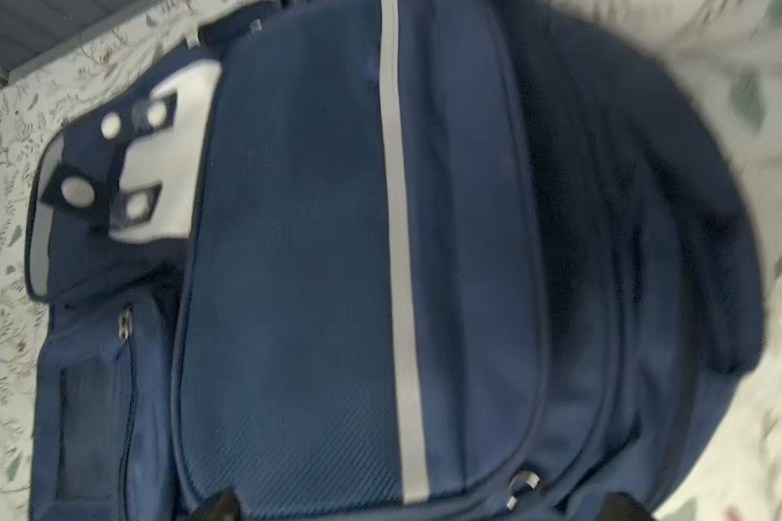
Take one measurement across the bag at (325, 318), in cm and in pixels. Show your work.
Physical size ≈ 39.1 cm
Opposite edges: (52, 324), (762, 310)
Size in pixels = √((762 - 52)² + (324 - 310)²) = 710 px
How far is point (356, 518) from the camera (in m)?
0.159
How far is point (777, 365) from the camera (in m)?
0.208
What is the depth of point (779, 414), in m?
0.204
